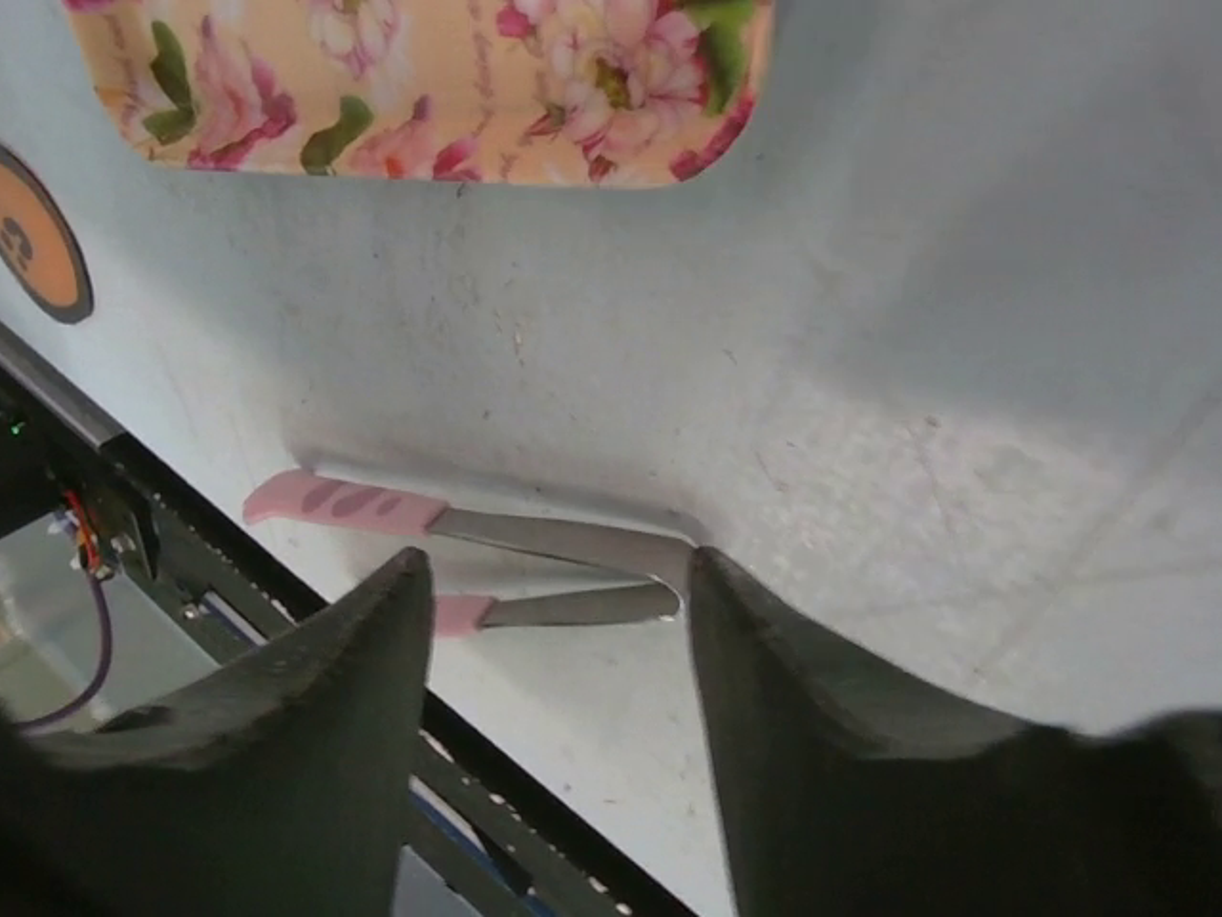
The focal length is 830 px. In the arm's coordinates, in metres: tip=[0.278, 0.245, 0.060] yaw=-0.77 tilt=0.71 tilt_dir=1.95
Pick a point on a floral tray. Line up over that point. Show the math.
Floral tray: pixel (443, 90)
Spot straight below the gripper: (710, 427)
Offset right in the image ~ -0.068 m
Offset up in the image ~ 0.065 m
Image right, in the arm's axes = (cos(yaw), sin(yaw)) = (cos(-0.77), sin(-0.77)) = (0.718, -0.696)
Image up, in the arm's axes = (-sin(yaw), cos(yaw)) = (0.696, 0.718)
Move = offset right * image right + offset up * image up = -0.068 * (0.718, -0.696) + 0.065 * (0.696, 0.718) = (-0.004, 0.094) m
Target = tip + move = (0.278, 0.245) + (-0.004, 0.094) = (0.274, 0.339) m
Length of the move = sqrt((-0.004)**2 + 0.094**2) = 0.094 m
Lined up before the move (within 0.02 m)? 0.094 >= 0.02, so no
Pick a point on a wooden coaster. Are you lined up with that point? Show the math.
Wooden coaster: pixel (21, 218)
Spot straight below the gripper: (710, 427)
Offset right in the image ~ -0.335 m
Offset up in the image ~ -0.015 m (as if seen from straight overhead; perspective puts the point's pixel above the landing spot)
Image right, in the arm's axes = (cos(yaw), sin(yaw)) = (cos(-0.77), sin(-0.77)) = (0.718, -0.696)
Image up, in the arm's axes = (-sin(yaw), cos(yaw)) = (0.696, 0.718)
Move = offset right * image right + offset up * image up = -0.335 * (0.718, -0.696) + (-0.015) * (0.696, 0.718) = (-0.251, 0.222) m
Target = tip + move = (0.278, 0.245) + (-0.251, 0.222) = (0.027, 0.467) m
Length of the move = sqrt((-0.251)**2 + 0.222**2) = 0.335 m
Lined up (within 0.02 m)? 0.335 >= 0.02, so no
